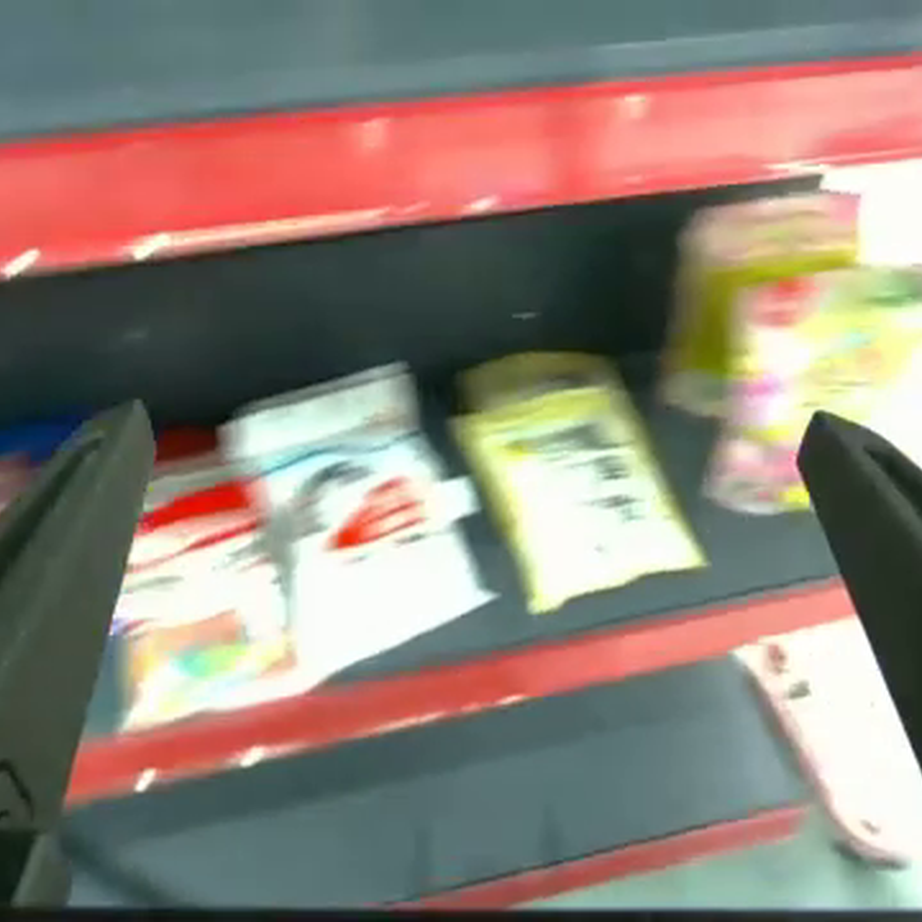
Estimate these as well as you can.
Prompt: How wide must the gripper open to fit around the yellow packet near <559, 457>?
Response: roughly 136 mm

